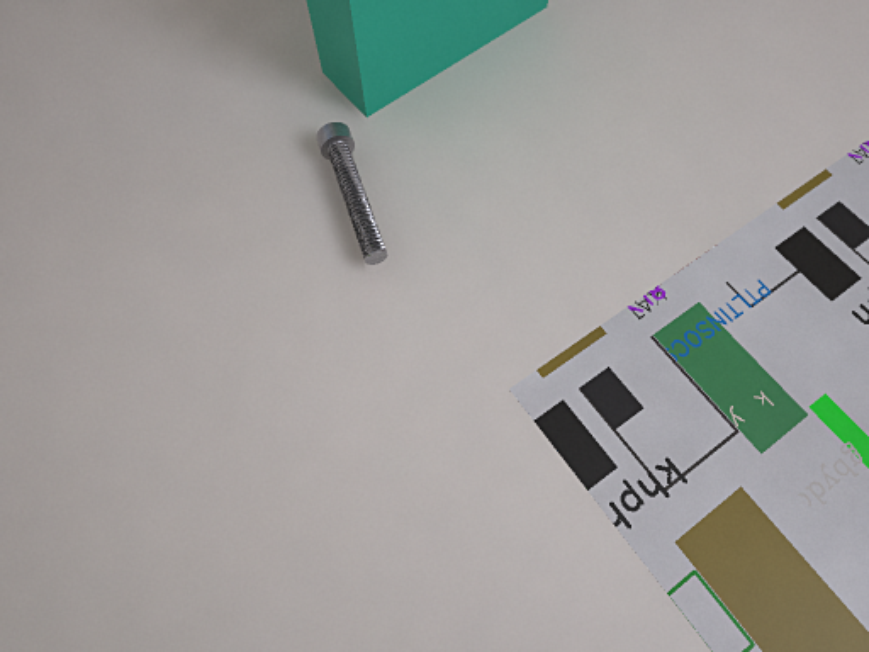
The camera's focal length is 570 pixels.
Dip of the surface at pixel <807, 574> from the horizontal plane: 0°
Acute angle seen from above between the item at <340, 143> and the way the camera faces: 19°
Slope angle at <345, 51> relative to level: 90°
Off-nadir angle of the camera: 23°
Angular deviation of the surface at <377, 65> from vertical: 0°
